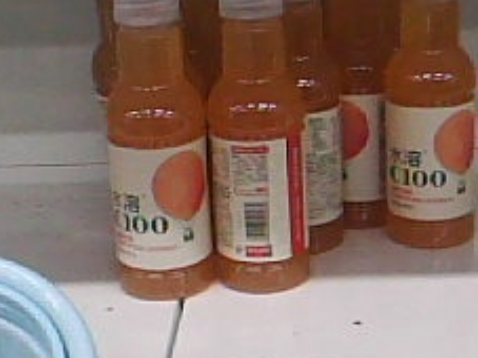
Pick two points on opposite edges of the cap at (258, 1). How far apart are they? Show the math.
Physical size: about 3.7 cm
Edges: (220, 1), (281, 1)
Apparent size = 281 - 220 = 61 px
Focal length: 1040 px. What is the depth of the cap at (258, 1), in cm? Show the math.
Depth = focal length * physical size / apparent size = 1040 * 3.7 / 61 = 63.1 cm
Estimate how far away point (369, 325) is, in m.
0.634
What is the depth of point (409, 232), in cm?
73.9
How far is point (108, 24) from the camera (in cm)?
73.9
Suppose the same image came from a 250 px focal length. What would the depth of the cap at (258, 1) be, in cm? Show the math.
Depth = focal length * physical size / apparent size = 250 * 3.7 / 61 = 15.2 cm
